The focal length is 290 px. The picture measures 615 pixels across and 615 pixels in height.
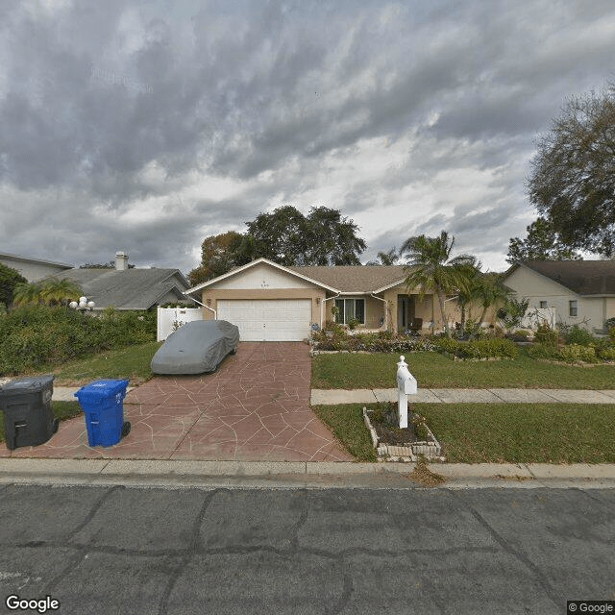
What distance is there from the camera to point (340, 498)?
140 inches

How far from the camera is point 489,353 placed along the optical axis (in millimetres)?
10484

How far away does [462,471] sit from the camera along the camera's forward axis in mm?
4086

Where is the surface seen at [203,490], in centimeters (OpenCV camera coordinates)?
(-133, 233, 372)

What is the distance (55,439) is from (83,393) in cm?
129

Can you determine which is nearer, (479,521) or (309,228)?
(479,521)

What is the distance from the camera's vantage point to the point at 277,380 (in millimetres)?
8406

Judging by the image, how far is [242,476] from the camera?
4.04m

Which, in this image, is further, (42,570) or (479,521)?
(479,521)

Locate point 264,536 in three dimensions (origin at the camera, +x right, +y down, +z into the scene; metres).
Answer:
(-0.43, 2.31, 2.95)

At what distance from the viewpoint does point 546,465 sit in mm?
4168

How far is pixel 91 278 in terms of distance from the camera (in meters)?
24.7

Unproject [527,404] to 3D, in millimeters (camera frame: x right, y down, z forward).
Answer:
(4735, 2083, 6301)

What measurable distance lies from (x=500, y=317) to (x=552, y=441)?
16493 mm

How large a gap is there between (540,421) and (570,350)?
257 inches

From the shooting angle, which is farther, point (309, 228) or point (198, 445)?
point (309, 228)

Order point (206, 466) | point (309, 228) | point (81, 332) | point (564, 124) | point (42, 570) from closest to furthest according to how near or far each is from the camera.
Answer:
point (42, 570) → point (206, 466) → point (81, 332) → point (564, 124) → point (309, 228)

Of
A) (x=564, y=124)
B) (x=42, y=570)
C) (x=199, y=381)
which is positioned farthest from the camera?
(x=564, y=124)

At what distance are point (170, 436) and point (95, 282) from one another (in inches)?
923

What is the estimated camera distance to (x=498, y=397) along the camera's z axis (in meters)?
6.80

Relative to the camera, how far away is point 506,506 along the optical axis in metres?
3.38

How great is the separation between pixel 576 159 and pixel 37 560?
22.1 meters

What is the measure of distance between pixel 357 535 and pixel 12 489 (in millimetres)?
4408
